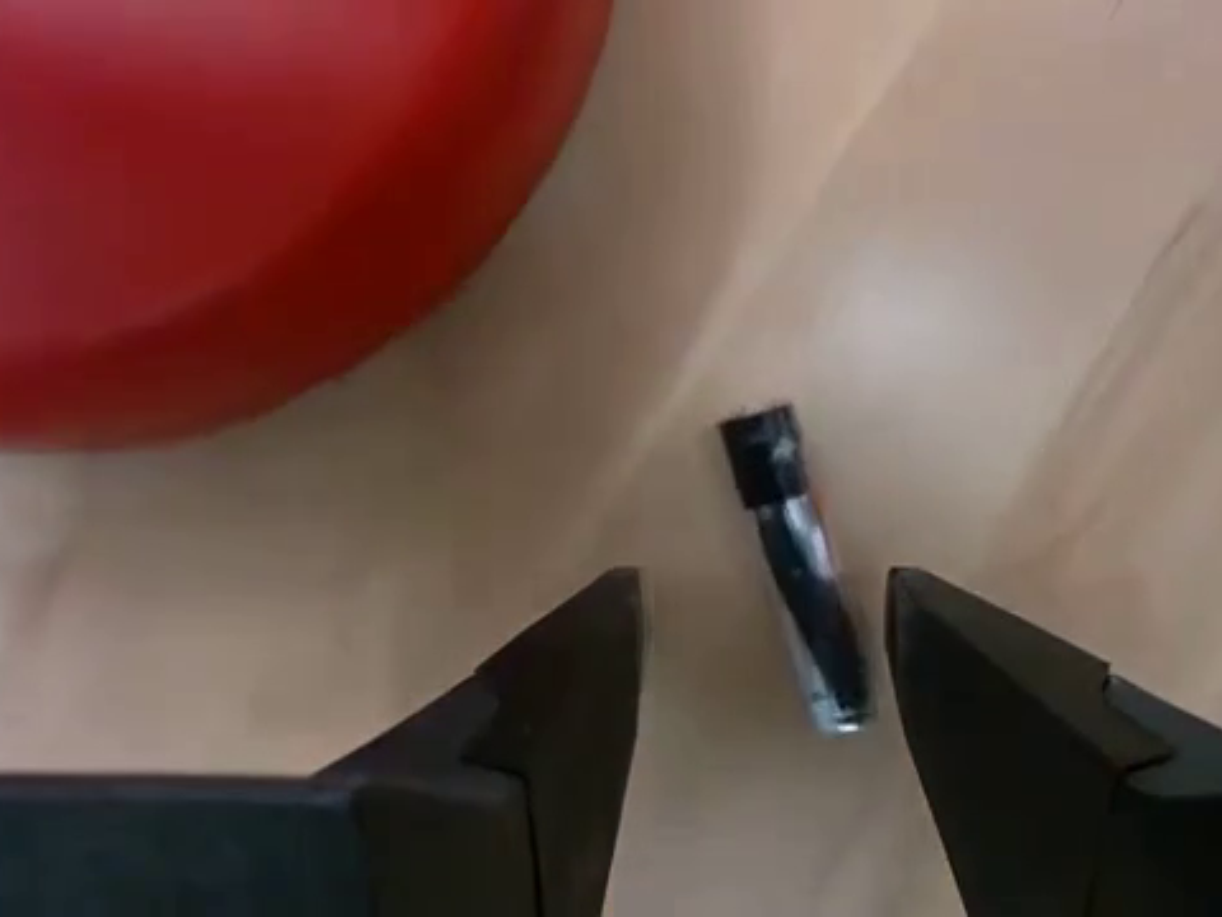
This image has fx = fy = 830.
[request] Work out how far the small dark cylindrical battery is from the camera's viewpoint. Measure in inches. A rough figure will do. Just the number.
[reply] 4
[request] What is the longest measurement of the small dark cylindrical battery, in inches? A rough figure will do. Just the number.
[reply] 2
